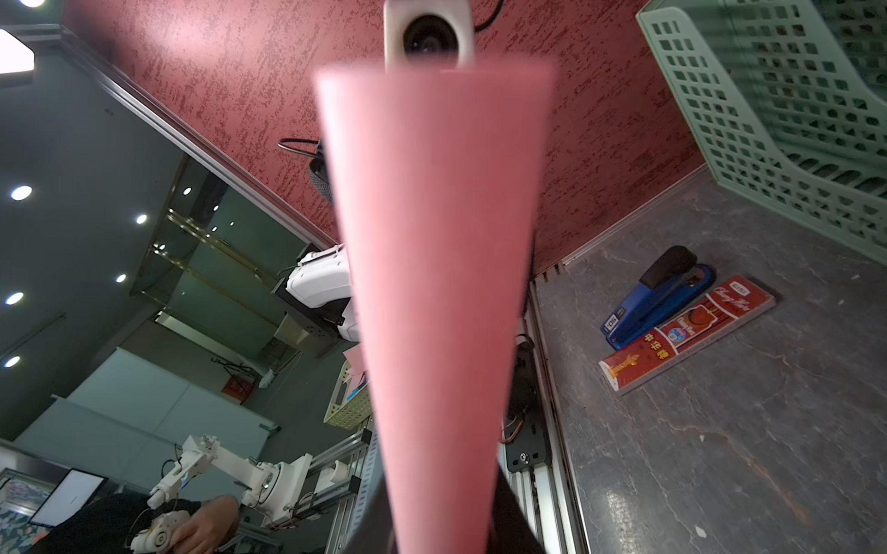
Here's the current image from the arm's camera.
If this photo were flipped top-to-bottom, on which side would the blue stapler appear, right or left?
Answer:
right
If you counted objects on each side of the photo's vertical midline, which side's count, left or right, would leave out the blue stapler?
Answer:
left
